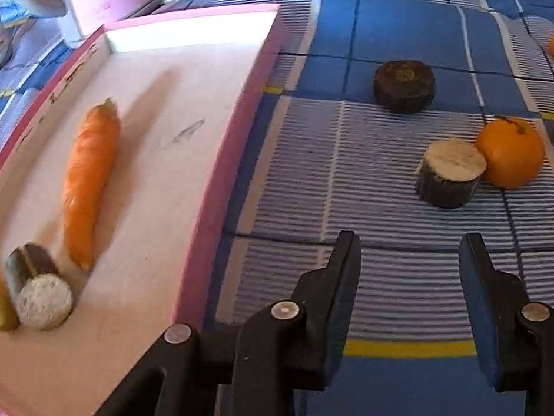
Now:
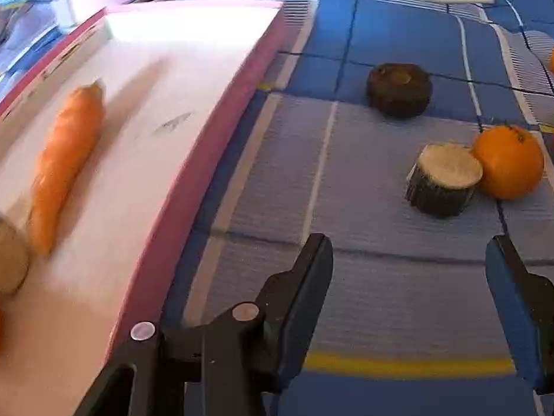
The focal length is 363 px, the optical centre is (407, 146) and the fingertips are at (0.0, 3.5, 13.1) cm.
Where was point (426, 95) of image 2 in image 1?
[430, 90]
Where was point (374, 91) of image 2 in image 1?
[380, 89]
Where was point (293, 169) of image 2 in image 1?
[308, 170]
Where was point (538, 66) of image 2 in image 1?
[539, 52]
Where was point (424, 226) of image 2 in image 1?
[434, 217]
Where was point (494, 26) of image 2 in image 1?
[495, 14]
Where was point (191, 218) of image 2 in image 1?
[219, 224]
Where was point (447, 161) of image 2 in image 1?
[452, 155]
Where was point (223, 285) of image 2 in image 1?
[250, 284]
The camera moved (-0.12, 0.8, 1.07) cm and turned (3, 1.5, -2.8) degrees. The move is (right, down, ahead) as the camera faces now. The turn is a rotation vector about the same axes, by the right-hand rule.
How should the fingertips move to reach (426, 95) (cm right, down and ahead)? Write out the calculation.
Match in image 1: (430, 90)
Lens distortion: small
With the camera's turn undone = (430, 90) rotated by (-3, -1.5, 2.8) degrees = (423, 110)
Disparity in y = 110 − 95 = 15 px
Pixels from centre = 110 − 146 = -36 px
Depth = (focal length × move down − pixels from centre × move ahead) / disparity = (363 × 0.8 − (-36) × 1.07) / 15 = (290.4 − (-38.52)) / 15 = 328.92 / 15 = 21.9 cm
Right of the camera = (x − centre x) × depth / focal length = (426 − 407) × 21.9 / 363 = 1.1 cm
Down from the camera = (y − centre y) × depth / focal length = (95 − 146) × 21.9 / 363 = -3.1 cm
From the fingertips = (right, down, depth) − fingertips = (1.1, -3.1, 21.9) − (0.0, 3.5, 13.1) = (1.1, -6.6, 8.8) cm
Between the fingers? no
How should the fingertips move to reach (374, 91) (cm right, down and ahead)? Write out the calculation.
Match in image 1: (380, 89)
Lens distortion: small
With the camera's turn undone = (380, 89) rotated by (-3, -1.5, 2.8) degrees = (373, 107)
Disparity in y = 107 − 91 = 16 px
Pixels from centre = 107 − 146 = -39 px
Depth = (focal length × move down − pixels from centre × move ahead) / disparity = (363 × 0.8 − (-39) × 1.07) / 16 = (290.4 − (-41.73)) / 16 = 332.13 / 16 = 20.8 cm
Right of the camera = (x − centre x) × depth / focal length = (374 − 407) × 20.8 / 363 = -1.9 cm
Down from the camera = (y − centre y) × depth / focal length = (91 − 146) × 20.8 / 363 = -3.2 cm
From the fingertips = (right, down, depth) − fingertips = (-1.9, -3.2, 20.8) − (0.0, 3.5, 13.1) = (-1.9, -6.7, 7.7) cm
Between the fingers? no
